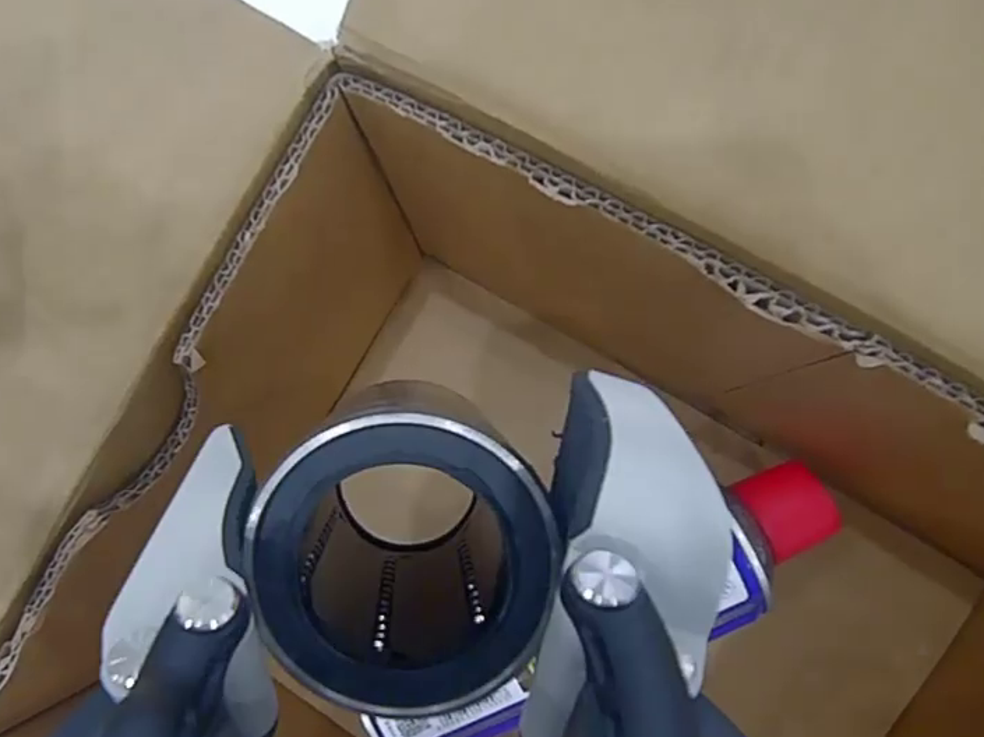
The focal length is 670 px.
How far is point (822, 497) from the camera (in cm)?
24.7
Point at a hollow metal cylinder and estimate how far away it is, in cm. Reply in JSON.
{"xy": [423, 588], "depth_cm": 12.8}
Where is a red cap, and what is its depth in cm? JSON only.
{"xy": [789, 505], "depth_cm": 24.7}
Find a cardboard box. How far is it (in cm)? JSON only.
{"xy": [895, 97], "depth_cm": 13.0}
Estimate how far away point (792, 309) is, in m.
0.156
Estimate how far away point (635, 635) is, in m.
0.078
